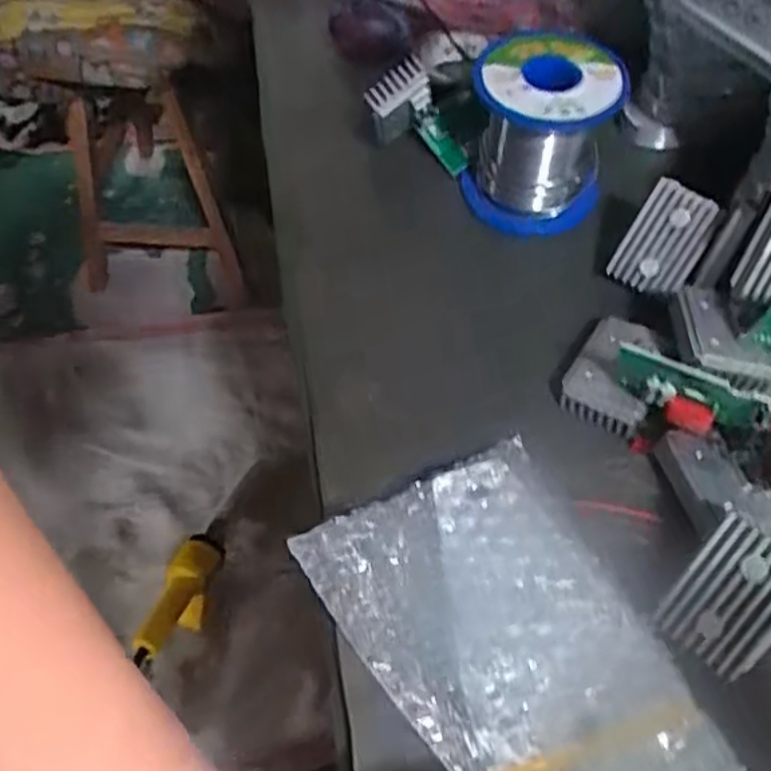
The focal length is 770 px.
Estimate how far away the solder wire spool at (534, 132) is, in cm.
37.1
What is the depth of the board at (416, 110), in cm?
38.2
